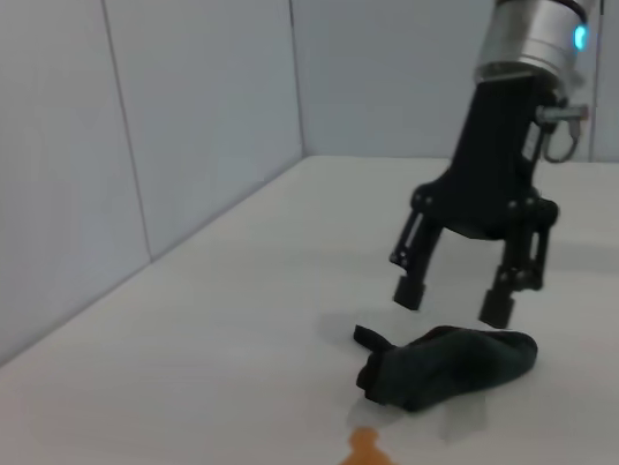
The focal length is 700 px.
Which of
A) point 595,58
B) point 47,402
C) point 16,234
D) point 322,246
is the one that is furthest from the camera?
point 595,58

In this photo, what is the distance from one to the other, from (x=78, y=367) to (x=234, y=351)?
0.395 feet

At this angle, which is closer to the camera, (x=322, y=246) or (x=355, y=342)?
(x=355, y=342)

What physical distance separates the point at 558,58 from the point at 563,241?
32.0 centimetres

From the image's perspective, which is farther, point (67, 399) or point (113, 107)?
point (113, 107)

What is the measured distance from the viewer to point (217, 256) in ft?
2.37

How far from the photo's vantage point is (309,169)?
0.98 meters

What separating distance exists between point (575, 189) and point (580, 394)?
41.7 cm

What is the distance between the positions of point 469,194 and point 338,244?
31.9 centimetres

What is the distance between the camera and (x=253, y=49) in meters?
0.86

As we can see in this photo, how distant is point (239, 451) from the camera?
0.44 metres

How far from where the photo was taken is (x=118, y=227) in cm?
66.4

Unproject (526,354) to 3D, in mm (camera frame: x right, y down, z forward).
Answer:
(149, 85, 491)

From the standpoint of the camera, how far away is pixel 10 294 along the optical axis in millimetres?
557

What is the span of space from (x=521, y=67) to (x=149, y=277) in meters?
0.41

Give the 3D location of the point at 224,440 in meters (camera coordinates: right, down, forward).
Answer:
(-0.055, 0.133, 0.449)

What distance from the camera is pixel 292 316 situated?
1.946 feet

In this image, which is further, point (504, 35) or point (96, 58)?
point (96, 58)

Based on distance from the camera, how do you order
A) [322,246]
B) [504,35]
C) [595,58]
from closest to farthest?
[504,35], [322,246], [595,58]

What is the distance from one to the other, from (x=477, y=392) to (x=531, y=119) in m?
0.19

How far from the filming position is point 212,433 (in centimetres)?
45.6

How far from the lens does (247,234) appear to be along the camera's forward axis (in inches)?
30.34

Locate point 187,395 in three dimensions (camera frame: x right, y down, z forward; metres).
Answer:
(-0.087, 0.116, 0.498)
